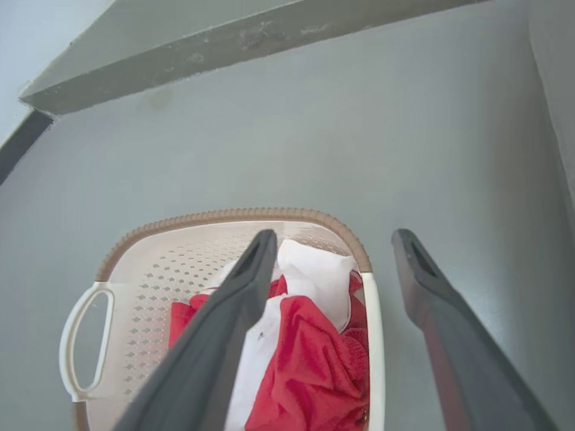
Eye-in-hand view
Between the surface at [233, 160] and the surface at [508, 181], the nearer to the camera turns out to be the surface at [508, 181].
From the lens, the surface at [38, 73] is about 668 millimetres away.
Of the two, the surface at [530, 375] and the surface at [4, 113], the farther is the surface at [4, 113].
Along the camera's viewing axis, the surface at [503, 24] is 353 millimetres out.
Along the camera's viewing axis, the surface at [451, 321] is 66 millimetres out.
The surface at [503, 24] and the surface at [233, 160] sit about 428 millimetres from each other.
